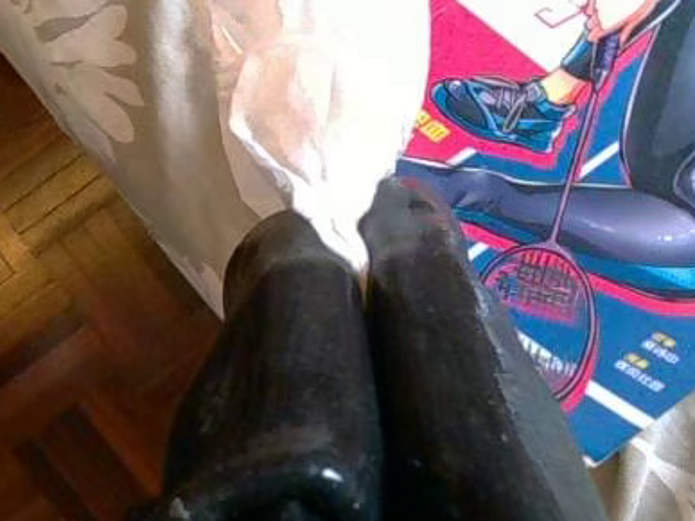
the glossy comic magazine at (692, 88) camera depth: 219 mm
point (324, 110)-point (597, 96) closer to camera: Point (324, 110)
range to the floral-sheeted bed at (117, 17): 236 mm
